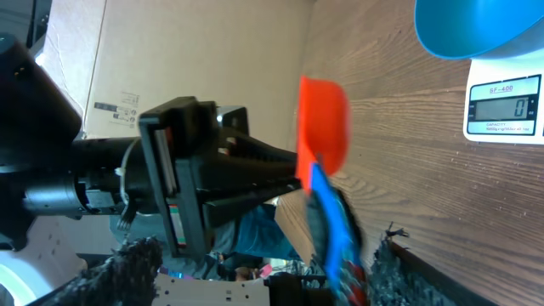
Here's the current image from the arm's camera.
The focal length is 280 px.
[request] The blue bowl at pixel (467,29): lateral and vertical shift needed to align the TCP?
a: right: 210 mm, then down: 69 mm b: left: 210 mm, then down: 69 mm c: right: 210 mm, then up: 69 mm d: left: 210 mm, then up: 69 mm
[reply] c: right: 210 mm, then up: 69 mm
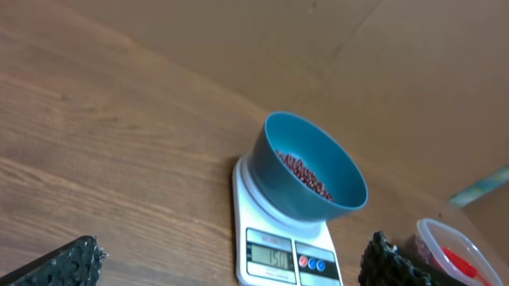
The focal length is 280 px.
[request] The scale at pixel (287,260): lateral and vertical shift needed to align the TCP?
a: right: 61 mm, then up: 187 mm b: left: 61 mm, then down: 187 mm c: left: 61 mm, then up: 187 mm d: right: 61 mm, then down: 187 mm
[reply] d: right: 61 mm, then down: 187 mm
